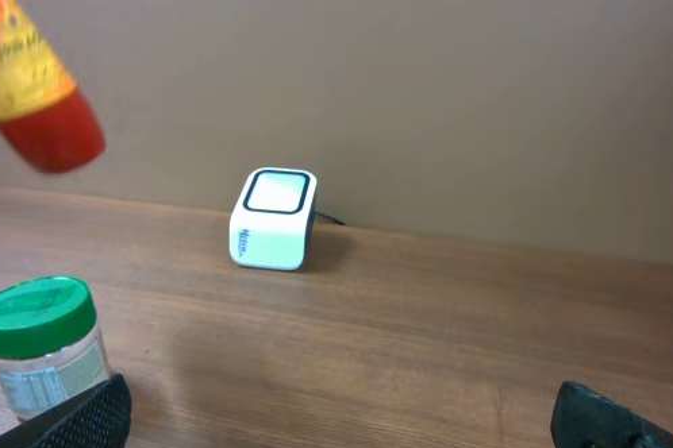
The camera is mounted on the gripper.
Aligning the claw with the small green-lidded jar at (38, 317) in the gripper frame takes 19.1 centimeters left and 8.6 centimeters down.
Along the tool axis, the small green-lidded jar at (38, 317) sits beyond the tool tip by 15.5 centimeters.
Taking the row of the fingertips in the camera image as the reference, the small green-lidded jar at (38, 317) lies above it.
